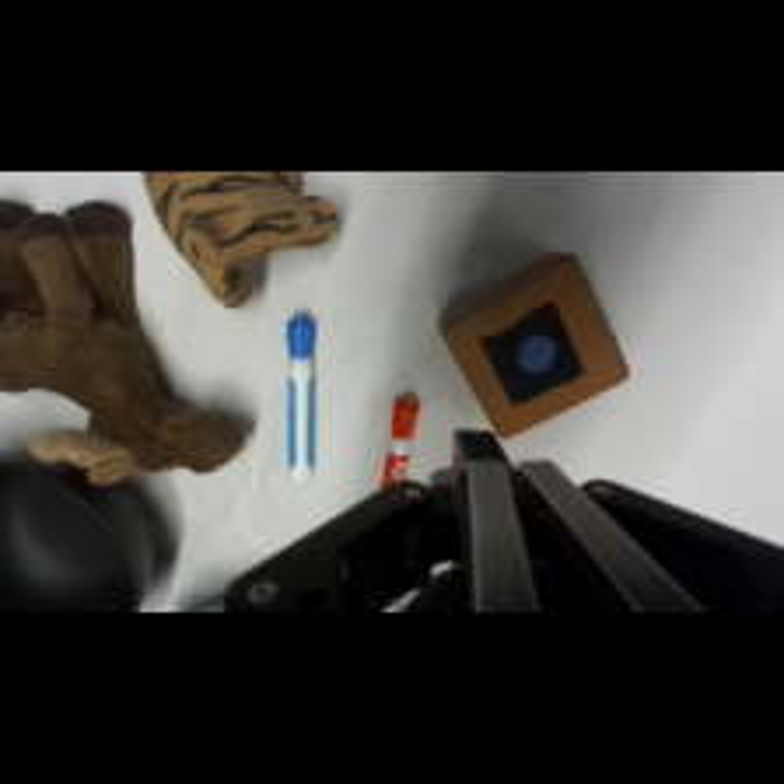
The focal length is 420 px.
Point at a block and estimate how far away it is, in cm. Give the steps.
Location: (533, 348)
Opposite edges: (468, 377), (599, 311)
Span in pixels = sqrt((599 - 468)**2 + (377 - 311)**2) = 147 px
True span ~ 8.4 cm
Distance = focal length * true span / span in pixels = 420 * 8.4 / 147 = 24.0 cm
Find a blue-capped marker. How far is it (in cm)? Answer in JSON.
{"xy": [299, 327], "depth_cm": 28.3}
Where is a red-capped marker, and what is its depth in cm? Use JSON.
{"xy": [407, 411], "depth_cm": 29.6}
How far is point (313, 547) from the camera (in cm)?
9.1
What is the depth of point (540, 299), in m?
0.25
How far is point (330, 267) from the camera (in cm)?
28.4
